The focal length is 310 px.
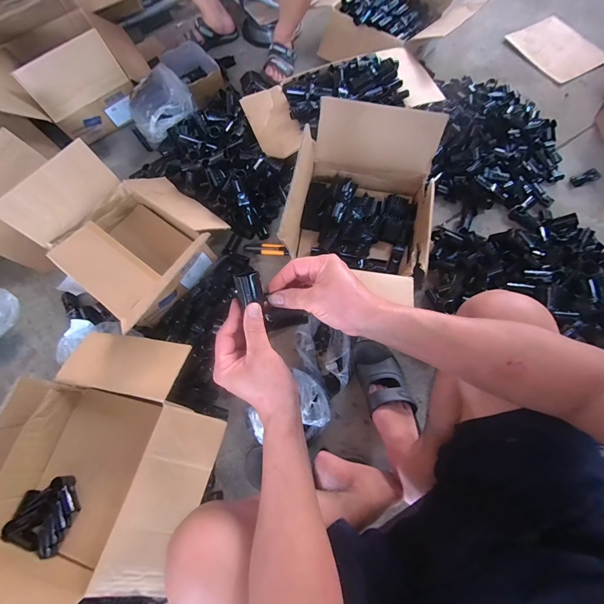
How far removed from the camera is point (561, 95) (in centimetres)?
111.5

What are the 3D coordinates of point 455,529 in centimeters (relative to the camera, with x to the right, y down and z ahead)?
(21.4, 31.7, 42.7)

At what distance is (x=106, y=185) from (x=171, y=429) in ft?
2.261

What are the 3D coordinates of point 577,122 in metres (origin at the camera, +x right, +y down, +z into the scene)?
(1.046, -0.684, 1.163)

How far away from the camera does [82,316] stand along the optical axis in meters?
0.842

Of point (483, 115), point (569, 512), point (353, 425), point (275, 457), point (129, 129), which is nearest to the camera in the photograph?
point (275, 457)

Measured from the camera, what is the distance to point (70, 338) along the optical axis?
0.764 metres

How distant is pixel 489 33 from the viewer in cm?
122.7

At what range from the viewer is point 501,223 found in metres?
0.924

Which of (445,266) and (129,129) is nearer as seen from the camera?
(445,266)

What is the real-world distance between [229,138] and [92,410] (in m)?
0.816

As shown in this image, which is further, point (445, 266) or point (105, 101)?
point (105, 101)

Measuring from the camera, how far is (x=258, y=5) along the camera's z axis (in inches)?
47.11

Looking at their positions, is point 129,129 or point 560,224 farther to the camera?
point 129,129

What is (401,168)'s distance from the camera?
31.70 inches

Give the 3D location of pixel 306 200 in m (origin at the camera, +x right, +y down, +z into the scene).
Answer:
(0.012, -0.285, 0.855)

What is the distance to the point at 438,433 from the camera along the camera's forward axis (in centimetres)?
52.9

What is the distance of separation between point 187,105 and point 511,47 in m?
1.274

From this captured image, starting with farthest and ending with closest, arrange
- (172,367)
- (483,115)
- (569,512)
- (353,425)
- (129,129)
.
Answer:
(129,129), (483,115), (353,425), (172,367), (569,512)

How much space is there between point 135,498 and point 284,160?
87.3 cm

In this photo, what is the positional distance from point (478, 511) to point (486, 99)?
1.136 m

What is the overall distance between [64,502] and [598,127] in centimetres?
180.5

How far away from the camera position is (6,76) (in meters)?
0.944
